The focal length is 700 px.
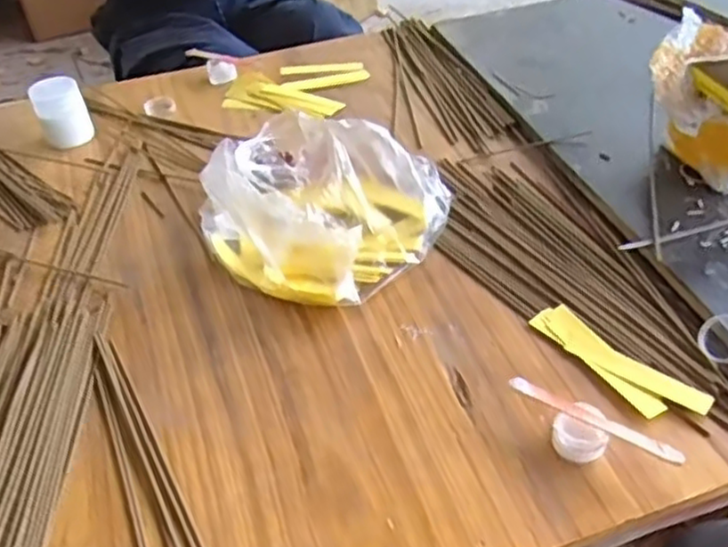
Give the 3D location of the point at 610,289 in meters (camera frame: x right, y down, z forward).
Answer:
(0.213, 0.013, 0.608)

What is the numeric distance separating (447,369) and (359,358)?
0.072 m

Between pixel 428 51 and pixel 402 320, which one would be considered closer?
pixel 402 320

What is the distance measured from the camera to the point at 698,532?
1.506ft

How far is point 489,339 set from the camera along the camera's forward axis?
58.1cm

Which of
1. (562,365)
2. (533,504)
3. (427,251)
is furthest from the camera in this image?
(427,251)

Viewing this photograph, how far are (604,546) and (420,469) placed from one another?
0.425 ft

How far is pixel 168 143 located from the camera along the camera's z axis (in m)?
0.817

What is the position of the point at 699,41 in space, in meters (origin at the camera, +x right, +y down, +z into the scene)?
(0.342, -0.236, 0.718)

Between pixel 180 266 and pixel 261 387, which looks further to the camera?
pixel 180 266

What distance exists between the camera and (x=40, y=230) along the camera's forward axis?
2.318ft

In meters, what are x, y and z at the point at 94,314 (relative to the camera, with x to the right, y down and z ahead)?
(-0.235, 0.035, 0.615)

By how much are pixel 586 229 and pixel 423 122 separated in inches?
9.97

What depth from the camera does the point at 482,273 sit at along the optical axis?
0.639m

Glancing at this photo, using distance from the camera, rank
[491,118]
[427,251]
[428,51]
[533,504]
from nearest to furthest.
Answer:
1. [533,504]
2. [427,251]
3. [491,118]
4. [428,51]

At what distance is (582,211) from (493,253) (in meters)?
0.102

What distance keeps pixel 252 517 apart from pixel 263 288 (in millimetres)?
207

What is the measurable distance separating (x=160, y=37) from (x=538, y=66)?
2.137 ft

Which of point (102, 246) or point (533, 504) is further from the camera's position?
point (102, 246)

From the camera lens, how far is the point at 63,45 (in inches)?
80.42

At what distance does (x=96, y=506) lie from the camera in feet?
1.589

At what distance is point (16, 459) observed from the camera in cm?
51.1

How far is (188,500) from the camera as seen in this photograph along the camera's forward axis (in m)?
0.485
